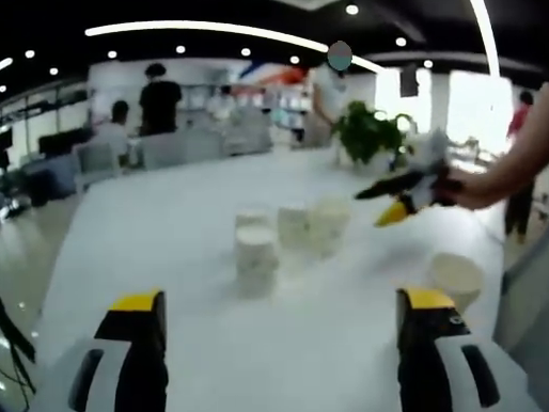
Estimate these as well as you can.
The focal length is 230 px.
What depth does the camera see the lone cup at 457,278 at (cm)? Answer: 16.7
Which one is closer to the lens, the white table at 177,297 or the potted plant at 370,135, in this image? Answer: white table
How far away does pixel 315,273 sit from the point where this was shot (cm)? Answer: 34.1
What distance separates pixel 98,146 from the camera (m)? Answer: 1.448
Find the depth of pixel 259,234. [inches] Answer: 11.5
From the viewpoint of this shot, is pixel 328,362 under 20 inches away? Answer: yes
